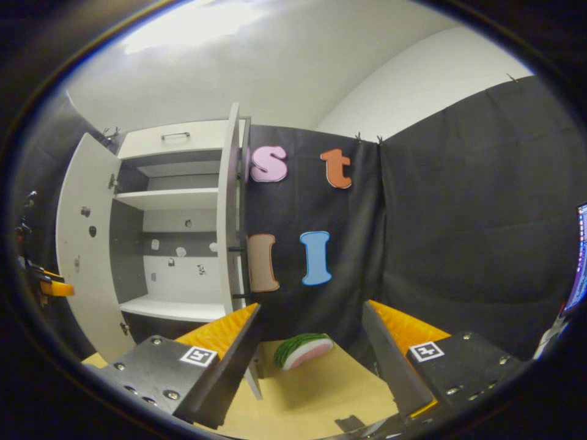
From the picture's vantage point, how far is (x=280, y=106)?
201.8 centimetres

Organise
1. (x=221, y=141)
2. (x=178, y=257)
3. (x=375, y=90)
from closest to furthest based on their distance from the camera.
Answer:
1. (x=221, y=141)
2. (x=178, y=257)
3. (x=375, y=90)

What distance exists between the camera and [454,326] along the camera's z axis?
0.540 metres

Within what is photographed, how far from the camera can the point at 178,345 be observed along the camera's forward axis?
6.9 cm

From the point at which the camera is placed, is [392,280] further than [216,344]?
Yes

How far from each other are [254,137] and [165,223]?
69.8 cm

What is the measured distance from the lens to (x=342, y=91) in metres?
1.736

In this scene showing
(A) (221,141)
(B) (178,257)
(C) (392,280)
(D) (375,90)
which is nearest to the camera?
(A) (221,141)

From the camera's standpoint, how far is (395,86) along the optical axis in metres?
1.092

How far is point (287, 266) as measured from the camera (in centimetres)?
95.1

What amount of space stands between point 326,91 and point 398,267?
214.5cm

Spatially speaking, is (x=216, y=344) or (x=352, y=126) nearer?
(x=216, y=344)

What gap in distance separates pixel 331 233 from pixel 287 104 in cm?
195.5

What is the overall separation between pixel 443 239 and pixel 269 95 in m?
2.239

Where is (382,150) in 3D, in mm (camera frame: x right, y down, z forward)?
(605, -557, 1179)

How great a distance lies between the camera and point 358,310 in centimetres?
100.0

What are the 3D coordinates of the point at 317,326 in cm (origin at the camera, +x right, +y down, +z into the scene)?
(12.4, 67.8, 94.4)

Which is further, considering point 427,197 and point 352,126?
point 352,126

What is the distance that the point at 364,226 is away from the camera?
105.8 cm

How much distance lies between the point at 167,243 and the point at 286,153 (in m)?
0.807

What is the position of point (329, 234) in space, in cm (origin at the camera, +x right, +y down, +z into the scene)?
(19.0, 9.1, 102.6)

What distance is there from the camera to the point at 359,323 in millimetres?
995

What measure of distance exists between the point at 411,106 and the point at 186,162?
142.3cm
